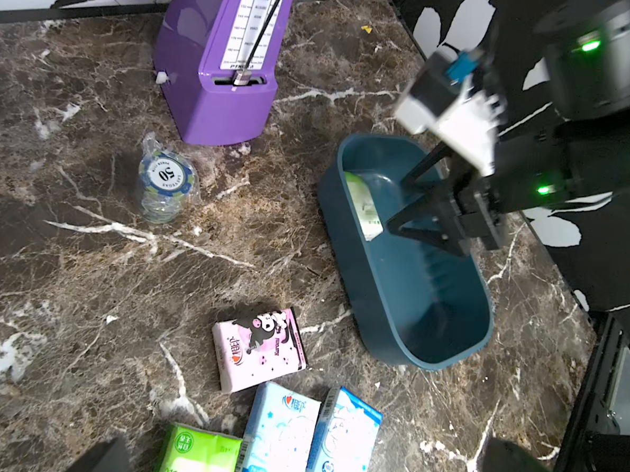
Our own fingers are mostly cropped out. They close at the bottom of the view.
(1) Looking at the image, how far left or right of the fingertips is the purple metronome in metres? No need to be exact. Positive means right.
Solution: -0.07
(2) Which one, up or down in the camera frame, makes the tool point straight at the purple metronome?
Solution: up
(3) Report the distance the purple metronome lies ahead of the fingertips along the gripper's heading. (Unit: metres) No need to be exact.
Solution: 0.27
